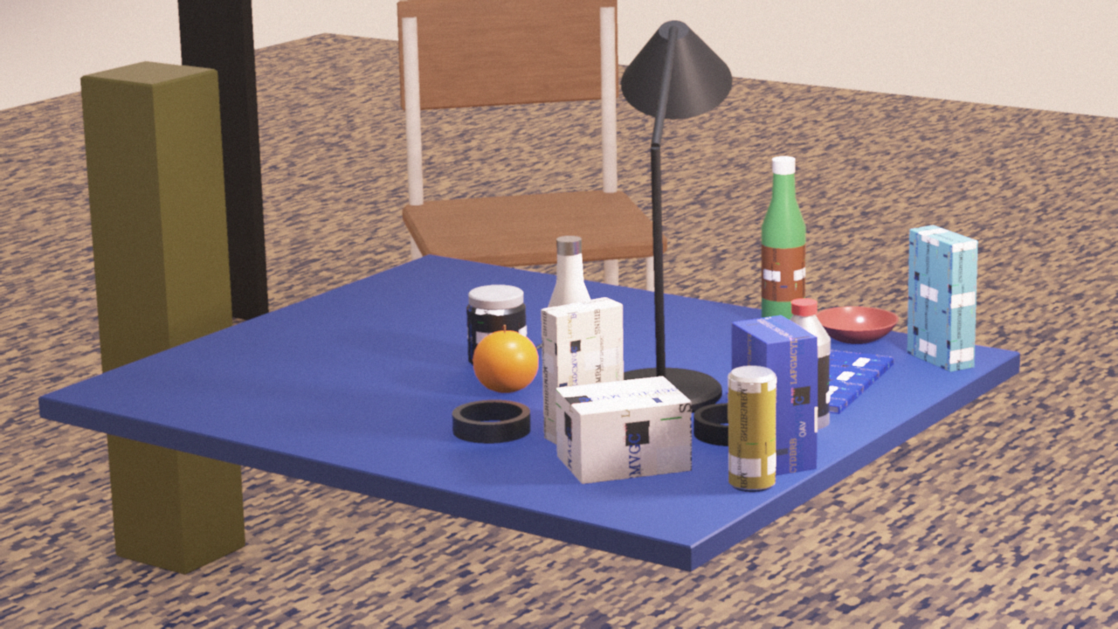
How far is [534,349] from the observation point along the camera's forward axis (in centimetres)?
316.5

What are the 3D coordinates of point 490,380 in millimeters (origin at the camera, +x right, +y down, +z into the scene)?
(-86, 83, 3149)

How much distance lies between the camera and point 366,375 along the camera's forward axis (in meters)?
3.263

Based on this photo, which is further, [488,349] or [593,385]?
[488,349]

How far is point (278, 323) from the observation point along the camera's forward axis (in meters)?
3.498

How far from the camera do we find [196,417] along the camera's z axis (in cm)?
311.2

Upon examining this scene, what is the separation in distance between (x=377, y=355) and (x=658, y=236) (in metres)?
0.496

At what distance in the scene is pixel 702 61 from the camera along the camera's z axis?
3294 mm

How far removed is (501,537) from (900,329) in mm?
1479

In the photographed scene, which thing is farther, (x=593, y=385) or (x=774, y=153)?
(x=774, y=153)

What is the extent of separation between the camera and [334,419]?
3091 millimetres

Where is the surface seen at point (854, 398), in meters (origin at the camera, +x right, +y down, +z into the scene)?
(0.367, 0.105, 3.122)

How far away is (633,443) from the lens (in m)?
2.858

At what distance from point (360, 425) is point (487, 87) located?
1.815m

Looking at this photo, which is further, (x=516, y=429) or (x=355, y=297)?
(x=355, y=297)

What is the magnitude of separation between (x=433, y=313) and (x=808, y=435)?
820 mm

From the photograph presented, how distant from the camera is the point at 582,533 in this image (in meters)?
2.744

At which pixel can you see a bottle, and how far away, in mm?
(783, 245), 3385 mm
